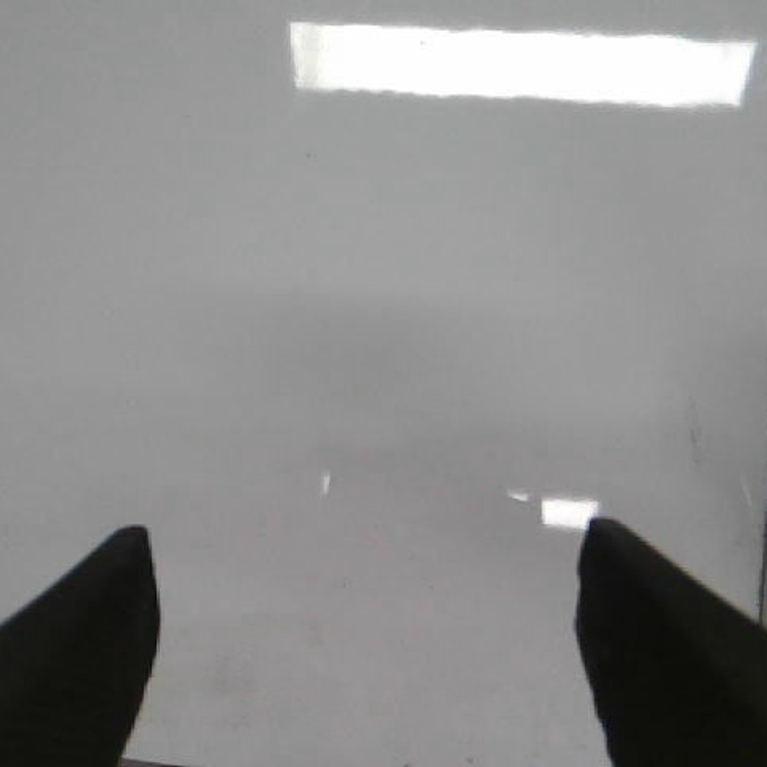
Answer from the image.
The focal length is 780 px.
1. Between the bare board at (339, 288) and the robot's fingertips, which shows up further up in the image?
The bare board at (339, 288).
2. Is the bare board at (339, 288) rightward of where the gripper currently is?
No.
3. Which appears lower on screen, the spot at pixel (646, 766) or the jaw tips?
The spot at pixel (646, 766).
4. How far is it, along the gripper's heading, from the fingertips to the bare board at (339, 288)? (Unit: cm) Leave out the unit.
18.2
